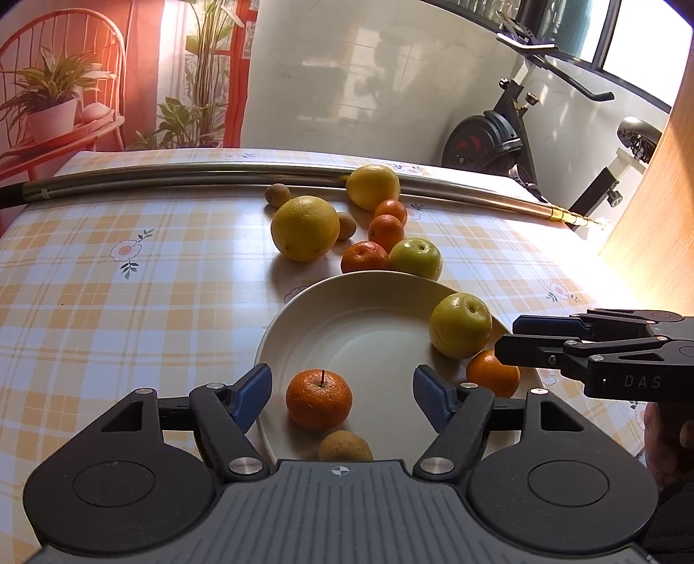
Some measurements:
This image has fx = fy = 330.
Suppose a pointer is wrongly resting on the small brown fruit at [278, 195] instead of the green apple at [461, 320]. To fix it, should it slide right or left in the picture?
right
In a mirrored copy of this image, which would be further left, the green apple or the small brown fruit at [278, 195]?
the green apple
Reading the picture downward from its upper edge, which comes last, the green apple or the small brown fruit at [278, 195]?
the green apple
If the image is revealed gradually from the bottom up, which of the small brown fruit at [278, 195] or the green apple appears first?
the green apple
Consider two claims. First: the green apple is farther from the lens than the small brown fruit at [278, 195]. Second: the small brown fruit at [278, 195] is farther from the lens than the green apple. Which one is wrong, the first claim or the second claim?
the first claim
Moving the green apple and the small brown fruit at [278, 195] only sideways so that one eclipses the other as seen from the camera, which gets eclipsed, the green apple or the small brown fruit at [278, 195]?
the small brown fruit
